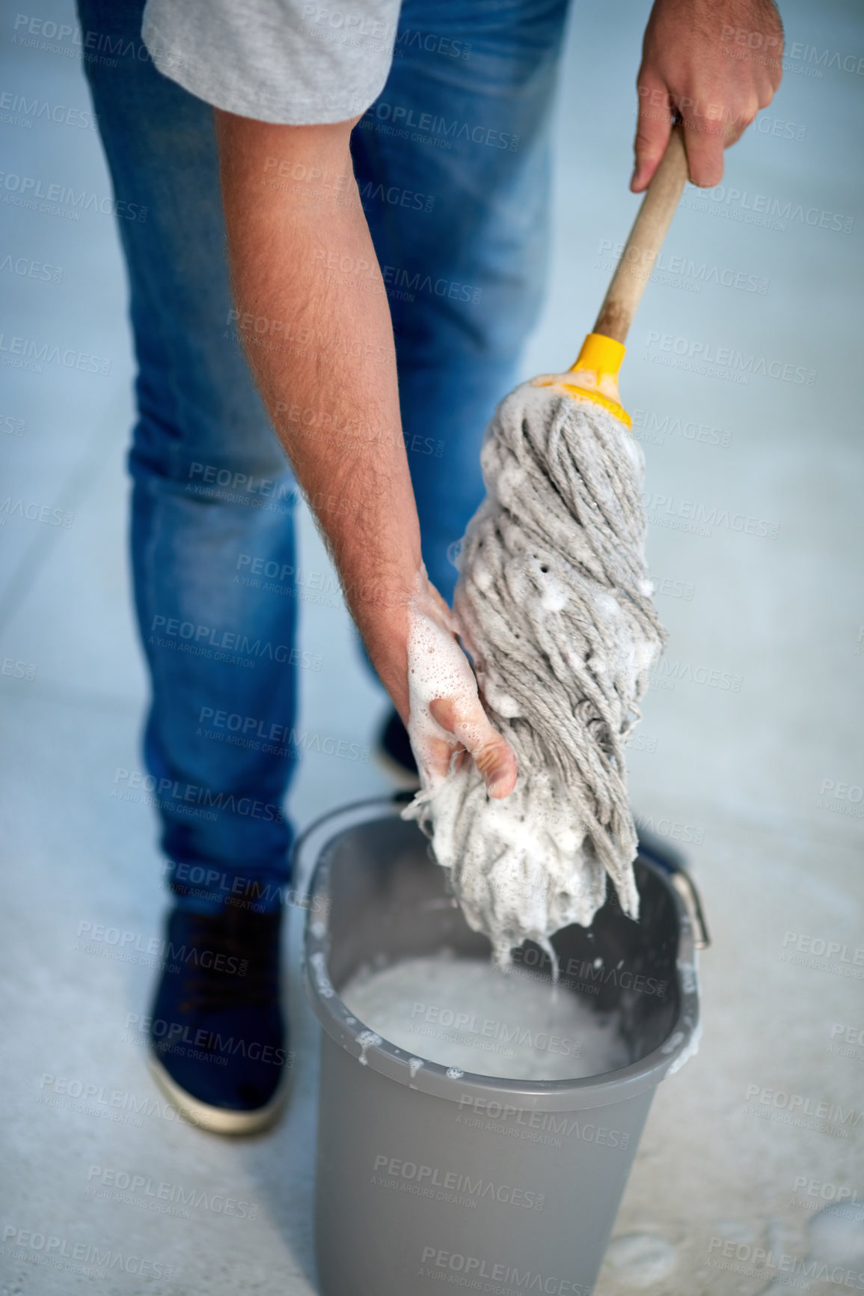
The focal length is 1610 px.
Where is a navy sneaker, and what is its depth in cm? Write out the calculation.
Position in the image: (221, 1020)
Edge pixels: (217, 914), (224, 1132)
Size in pixels = sqrt((224 - 217)**2 + (1132 - 914)**2) = 218 px
True size ~ 17.7 cm
Distance = focal length * true size / size in pixels = 1610 * 17.7 / 218 = 130.7 cm
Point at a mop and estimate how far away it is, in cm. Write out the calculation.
Position in the image: (559, 631)
Edge pixels: (506, 962), (675, 132)
Size in pixels = sqrt((675 - 506)**2 + (962 - 132)**2) = 847 px
True size ~ 53.8 cm
Distance = focal length * true size / size in pixels = 1610 * 53.8 / 847 = 102.3 cm
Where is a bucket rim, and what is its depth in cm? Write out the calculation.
Position in the image: (453, 1077)
Edge pixels: (306, 934), (663, 1077)
Size in pixels = sqrt((663 - 306)**2 + (1077 - 934)**2) = 385 px
True size ~ 23.7 cm
Distance = focal length * true size / size in pixels = 1610 * 23.7 / 385 = 99.1 cm
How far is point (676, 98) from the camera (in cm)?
110.8
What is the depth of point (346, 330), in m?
0.958
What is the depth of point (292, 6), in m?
0.878
